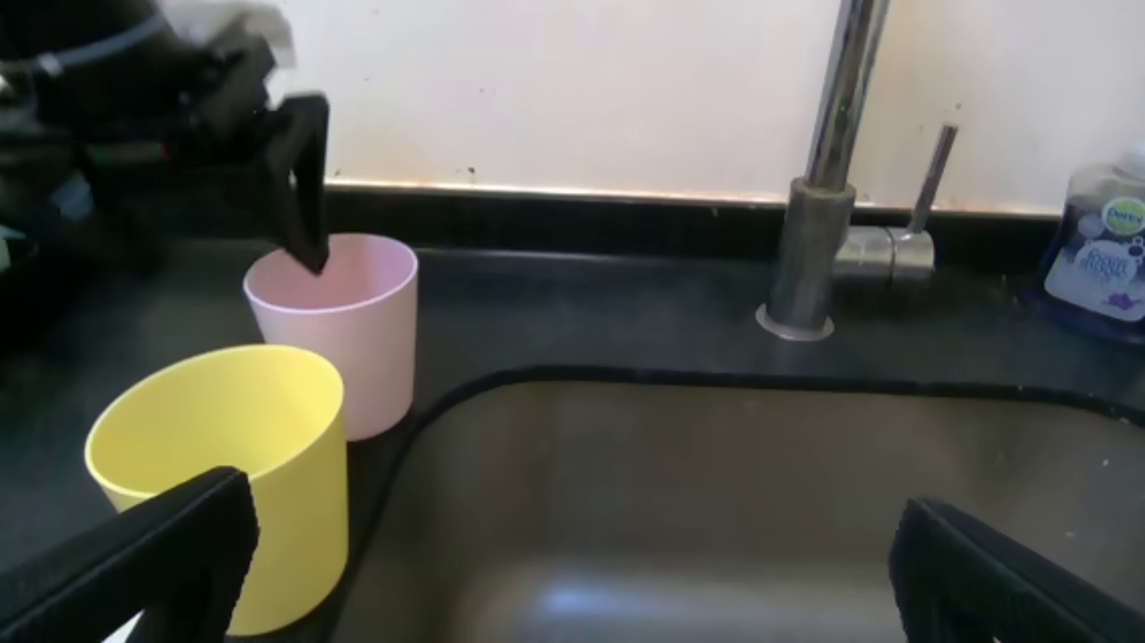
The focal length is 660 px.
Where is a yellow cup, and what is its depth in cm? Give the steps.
Pixel: (228, 452)
Edge pixels: (163, 369), (344, 568)
Size in pixels = sqrt((344 - 163)^2 + (568 - 369)^2) = 269 px
True size: about 9.9 cm
Distance from the camera = focal length * true size / size in pixels = 660 * 9.9 / 269 = 24.3 cm
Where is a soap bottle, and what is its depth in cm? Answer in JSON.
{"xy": [1123, 238], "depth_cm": 40.2}
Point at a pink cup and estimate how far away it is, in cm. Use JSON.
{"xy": [337, 327], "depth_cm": 28.2}
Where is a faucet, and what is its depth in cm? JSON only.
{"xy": [843, 119], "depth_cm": 35.3}
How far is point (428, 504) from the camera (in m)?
0.320
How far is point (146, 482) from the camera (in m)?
0.224
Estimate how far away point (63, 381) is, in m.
0.357
